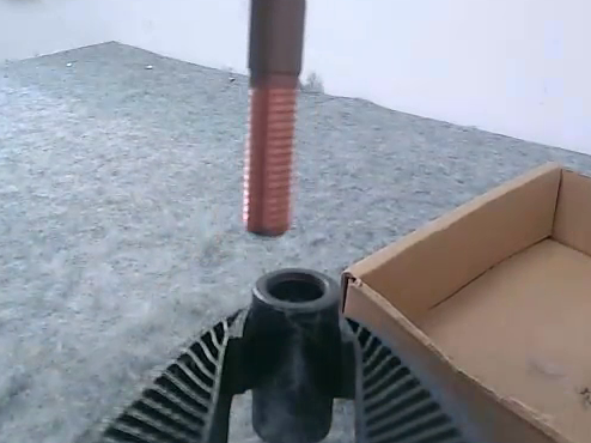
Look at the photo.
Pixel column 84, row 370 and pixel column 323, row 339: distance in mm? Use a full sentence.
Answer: A straight line from pixel column 84, row 370 to pixel column 323, row 339 would be 131 mm long.
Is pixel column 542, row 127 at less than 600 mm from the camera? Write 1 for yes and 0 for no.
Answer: 1
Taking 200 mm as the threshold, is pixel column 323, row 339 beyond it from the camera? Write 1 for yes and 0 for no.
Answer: 0
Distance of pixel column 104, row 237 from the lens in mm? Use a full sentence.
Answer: In this image, the depth of pixel column 104, row 237 is roughly 287 mm.
